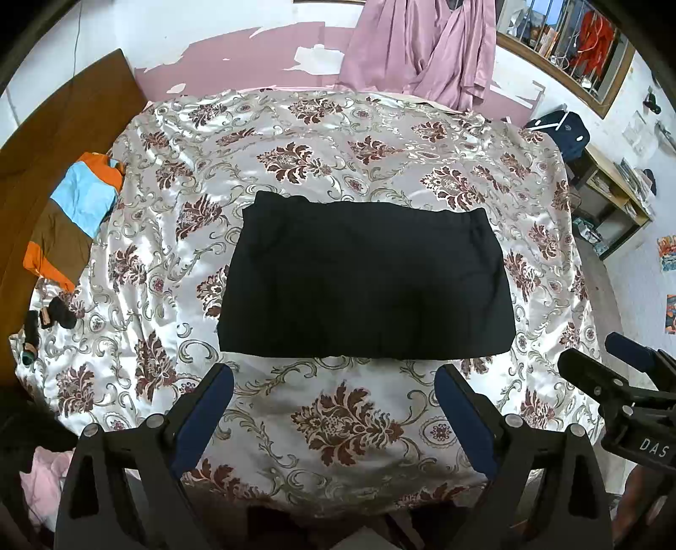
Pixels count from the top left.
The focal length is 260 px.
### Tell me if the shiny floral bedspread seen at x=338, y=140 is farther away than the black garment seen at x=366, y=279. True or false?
True

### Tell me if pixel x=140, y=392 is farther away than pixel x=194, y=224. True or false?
False

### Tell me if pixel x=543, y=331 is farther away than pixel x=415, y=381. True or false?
True

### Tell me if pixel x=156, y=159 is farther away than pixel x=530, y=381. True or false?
True

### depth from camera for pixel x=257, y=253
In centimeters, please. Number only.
41

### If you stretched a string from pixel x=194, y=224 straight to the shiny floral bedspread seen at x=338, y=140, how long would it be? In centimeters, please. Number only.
50

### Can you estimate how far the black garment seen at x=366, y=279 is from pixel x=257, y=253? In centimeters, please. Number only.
18

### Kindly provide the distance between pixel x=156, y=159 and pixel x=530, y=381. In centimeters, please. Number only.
139

